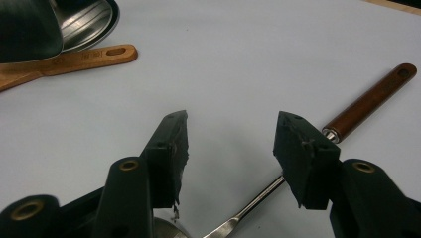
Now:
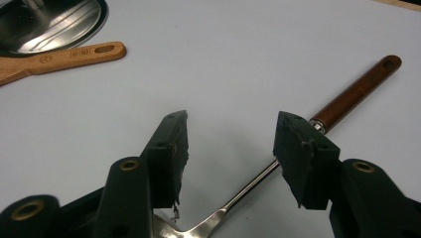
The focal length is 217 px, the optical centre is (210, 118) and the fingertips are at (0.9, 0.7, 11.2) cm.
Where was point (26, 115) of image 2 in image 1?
[37, 116]
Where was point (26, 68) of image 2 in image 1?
[39, 70]
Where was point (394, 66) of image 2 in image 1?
[409, 75]
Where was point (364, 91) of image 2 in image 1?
[379, 99]
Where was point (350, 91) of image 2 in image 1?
[365, 99]
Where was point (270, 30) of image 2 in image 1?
[278, 34]
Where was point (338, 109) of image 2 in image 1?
[352, 118]
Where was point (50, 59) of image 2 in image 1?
[62, 61]
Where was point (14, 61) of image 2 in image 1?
[27, 63]
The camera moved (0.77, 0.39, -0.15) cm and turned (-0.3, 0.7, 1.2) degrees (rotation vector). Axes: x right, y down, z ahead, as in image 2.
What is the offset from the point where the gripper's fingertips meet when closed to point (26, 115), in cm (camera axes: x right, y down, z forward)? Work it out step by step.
Match in image 1: (37, 116)
Lens distortion: small
With the camera's turn undone = (37, 116) rotated by (0.3, -0.7, -1.2) degrees = (33, 119)
Parallax in x = 33 - 26 = 7 px, too small to triangulate
Estimated depth ≈ 19.3 cm
Right of the camera ≈ -16.6 cm
Down from the camera ≈ -0.3 cm
From the fingertips = (right, down, depth) - fingertips = (-16.6, -0.3, 19.3) - (0.9, 0.7, 11.2) = (-17.5, -1.0, 8.1) cm
Between the fingers? no
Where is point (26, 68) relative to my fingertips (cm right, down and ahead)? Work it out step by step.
Match in image 1: (39, 70)
Lens distortion: small
With the camera's turn undone = (39, 70) rotated by (0.3, -0.7, -1.2) degrees = (33, 72)
Parallax in x = 33 - 26 = 7 px, too small to triangulate
Estimated depth ≈ 21.2 cm
Right of the camera ≈ -18.2 cm
Down from the camera ≈ -4.9 cm
From the fingertips = (right, down, depth) - fingertips = (-18.2, -4.9, 21.2) - (0.9, 0.7, 11.2) = (-19.1, -5.6, 10.0) cm
Between the fingers? no
